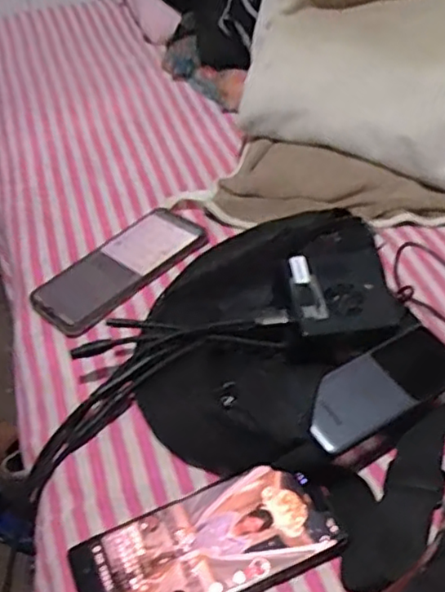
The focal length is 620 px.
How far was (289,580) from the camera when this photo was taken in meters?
0.352

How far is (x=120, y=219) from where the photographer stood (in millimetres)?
629

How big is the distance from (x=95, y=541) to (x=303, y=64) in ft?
1.662

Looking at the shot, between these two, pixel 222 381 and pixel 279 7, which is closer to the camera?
pixel 222 381

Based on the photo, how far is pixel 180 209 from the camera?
2.070 ft

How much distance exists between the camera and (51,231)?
2.058 feet

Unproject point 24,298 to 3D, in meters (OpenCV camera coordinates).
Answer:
(-0.183, 0.004, 0.574)

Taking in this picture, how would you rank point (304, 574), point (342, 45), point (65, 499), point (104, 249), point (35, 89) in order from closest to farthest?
point (304, 574) → point (65, 499) → point (104, 249) → point (342, 45) → point (35, 89)

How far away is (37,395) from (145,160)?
1.070 ft

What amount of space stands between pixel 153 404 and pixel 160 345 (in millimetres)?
45

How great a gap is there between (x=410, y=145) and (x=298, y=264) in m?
0.225

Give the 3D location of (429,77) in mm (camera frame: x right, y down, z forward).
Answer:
(209, -216, 659)

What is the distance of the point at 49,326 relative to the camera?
540 millimetres

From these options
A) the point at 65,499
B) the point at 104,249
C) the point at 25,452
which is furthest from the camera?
the point at 104,249

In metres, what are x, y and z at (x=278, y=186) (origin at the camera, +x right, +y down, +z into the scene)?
(0.054, -0.103, 0.618)

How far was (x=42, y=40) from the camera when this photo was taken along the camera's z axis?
3.236 ft

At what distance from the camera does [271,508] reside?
37.8 centimetres

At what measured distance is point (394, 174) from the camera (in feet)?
2.029

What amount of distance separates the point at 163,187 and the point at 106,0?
59.2cm

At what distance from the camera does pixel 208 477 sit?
0.410 m

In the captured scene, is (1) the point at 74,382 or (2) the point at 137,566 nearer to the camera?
(2) the point at 137,566

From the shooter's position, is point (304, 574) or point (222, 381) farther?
point (222, 381)
